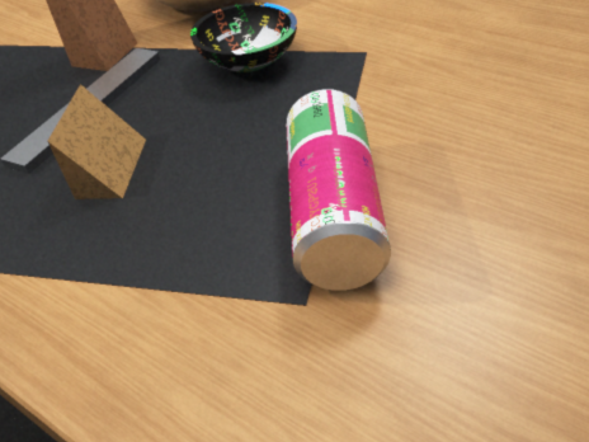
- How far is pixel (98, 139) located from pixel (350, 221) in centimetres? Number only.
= 21.3
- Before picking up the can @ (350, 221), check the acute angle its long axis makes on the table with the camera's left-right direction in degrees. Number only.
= 88
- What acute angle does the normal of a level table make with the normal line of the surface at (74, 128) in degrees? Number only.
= 56
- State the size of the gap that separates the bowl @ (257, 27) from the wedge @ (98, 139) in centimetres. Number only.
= 8.8
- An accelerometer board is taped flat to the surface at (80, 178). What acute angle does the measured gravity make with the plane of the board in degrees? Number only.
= 0
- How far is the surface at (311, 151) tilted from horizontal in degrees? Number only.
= 25
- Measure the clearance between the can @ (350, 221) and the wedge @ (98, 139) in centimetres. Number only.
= 11.7
